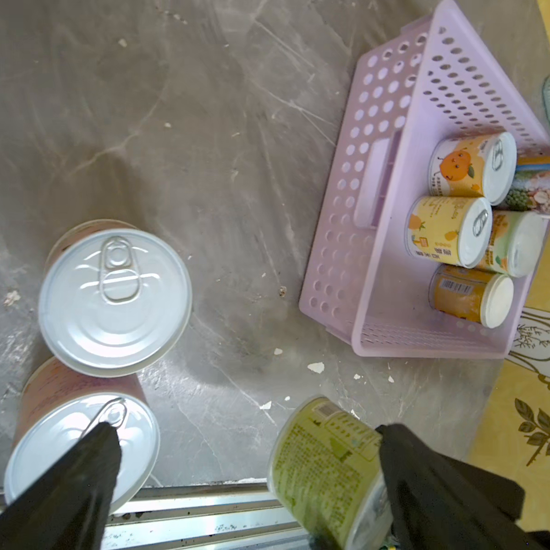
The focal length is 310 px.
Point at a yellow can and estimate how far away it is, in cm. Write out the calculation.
Position in the image: (324, 466)
Endpoints: (304, 526), (371, 428)
Size in the image = sqrt((371 - 304)^2 + (526 - 428)^2) = 119 px
Real size: about 7.0 cm
Distance from the camera = focal length * real size / size in the image = 310 * 7.0 / 119 = 18.2 cm
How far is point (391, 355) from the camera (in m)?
0.262
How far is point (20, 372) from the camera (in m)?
0.195
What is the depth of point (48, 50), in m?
0.174
